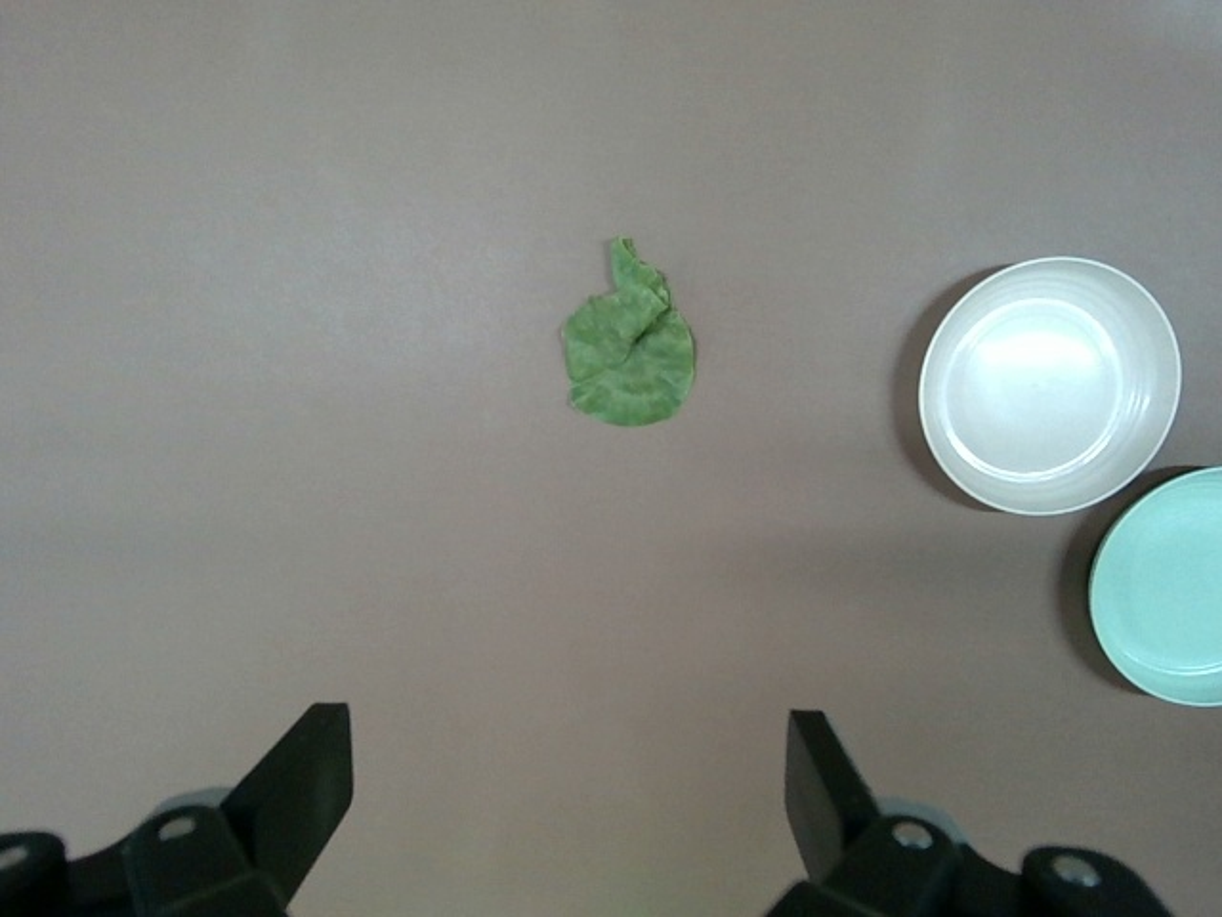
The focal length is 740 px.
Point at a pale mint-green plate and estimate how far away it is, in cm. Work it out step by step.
Pixel: (1169, 589)
Edge pixels: (1154, 488), (1154, 696)
Size in pixels = 696 - 488 = 208 px
True size ≈ 17.4 cm
Depth = focal length × true size / size in pixels = 740 × 17.4 / 208 = 61.9 cm
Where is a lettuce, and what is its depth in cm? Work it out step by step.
Pixel: (631, 354)
Edge pixels: (593, 416), (667, 287)
Size in pixels = √((667 - 593)² + (416 - 287)²) = 149 px
True size ≈ 11.7 cm
Depth = focal length × true size / size in pixels = 740 × 11.7 / 149 = 58.1 cm
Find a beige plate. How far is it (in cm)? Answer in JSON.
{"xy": [1051, 383], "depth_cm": 57.6}
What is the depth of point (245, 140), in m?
0.575
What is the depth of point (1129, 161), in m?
0.559
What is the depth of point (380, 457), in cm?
60.9
